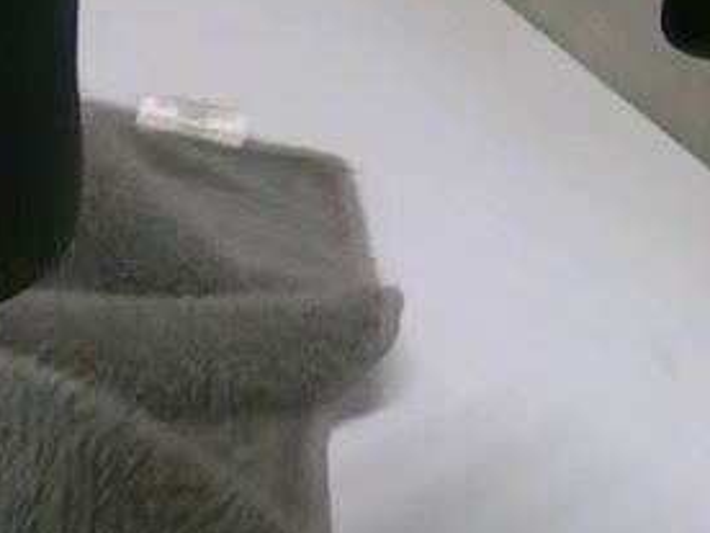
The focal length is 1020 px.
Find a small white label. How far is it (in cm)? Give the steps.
Pixel: (189, 114)
Edges: (137, 107), (250, 131)
Apparent size = sqrt((250 - 137)^2 + (131 - 107)^2) = 116 px
Physical size: about 5.2 cm
Depth = focal length * physical size / apparent size = 1020 * 5.2 / 116 = 45.7 cm
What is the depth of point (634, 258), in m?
0.555
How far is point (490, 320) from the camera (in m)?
0.442
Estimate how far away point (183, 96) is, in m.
0.481
